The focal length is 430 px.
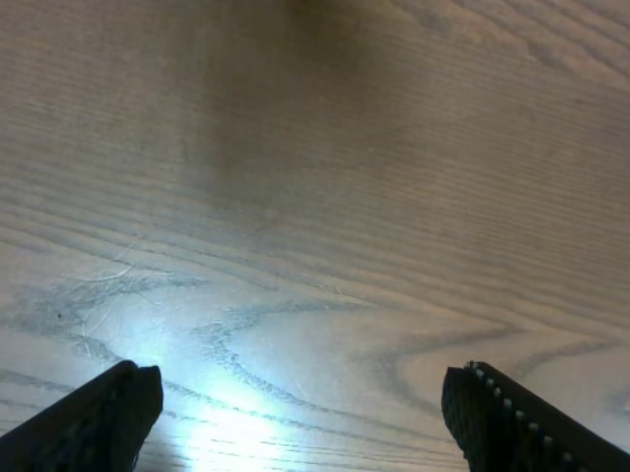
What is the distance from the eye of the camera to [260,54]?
248mm

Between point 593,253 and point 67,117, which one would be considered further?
point 593,253

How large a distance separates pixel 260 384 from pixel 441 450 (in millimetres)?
139

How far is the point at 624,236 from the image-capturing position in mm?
315

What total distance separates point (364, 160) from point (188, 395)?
18.1 centimetres

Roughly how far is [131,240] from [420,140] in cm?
18.7

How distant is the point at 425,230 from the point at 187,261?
15.3cm

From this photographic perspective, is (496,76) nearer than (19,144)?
No

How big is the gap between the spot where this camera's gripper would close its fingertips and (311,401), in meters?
0.194

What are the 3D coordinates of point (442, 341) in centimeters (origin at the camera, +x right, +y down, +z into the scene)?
(8.7, 7.2, 29.1)

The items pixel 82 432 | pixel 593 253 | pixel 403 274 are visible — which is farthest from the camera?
pixel 593 253

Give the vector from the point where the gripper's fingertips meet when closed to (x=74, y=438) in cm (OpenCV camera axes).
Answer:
(-3.6, -0.1, -2.8)

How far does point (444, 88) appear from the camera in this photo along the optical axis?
27.5 cm

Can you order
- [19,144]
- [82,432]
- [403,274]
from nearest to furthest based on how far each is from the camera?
[82,432] < [19,144] < [403,274]

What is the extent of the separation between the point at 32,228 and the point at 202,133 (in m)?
0.108

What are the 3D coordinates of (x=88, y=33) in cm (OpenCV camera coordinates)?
(-12.4, -11.1, 22.8)

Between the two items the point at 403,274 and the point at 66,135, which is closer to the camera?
the point at 66,135

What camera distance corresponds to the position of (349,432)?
11.13 inches

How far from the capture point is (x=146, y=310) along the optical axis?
248mm

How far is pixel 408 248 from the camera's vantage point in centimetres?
28.0

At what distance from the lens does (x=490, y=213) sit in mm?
290

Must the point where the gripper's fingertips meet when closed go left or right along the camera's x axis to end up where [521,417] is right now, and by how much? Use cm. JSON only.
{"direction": "right", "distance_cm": 3.8}

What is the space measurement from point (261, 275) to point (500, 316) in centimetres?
16.9

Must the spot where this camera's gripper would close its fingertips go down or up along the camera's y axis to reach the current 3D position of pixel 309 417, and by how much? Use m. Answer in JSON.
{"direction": "down", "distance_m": 0.084}

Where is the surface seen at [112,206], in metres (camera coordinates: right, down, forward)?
(-0.115, -0.017, 0.239)

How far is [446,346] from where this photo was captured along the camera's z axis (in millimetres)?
292

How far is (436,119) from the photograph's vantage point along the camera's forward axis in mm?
276
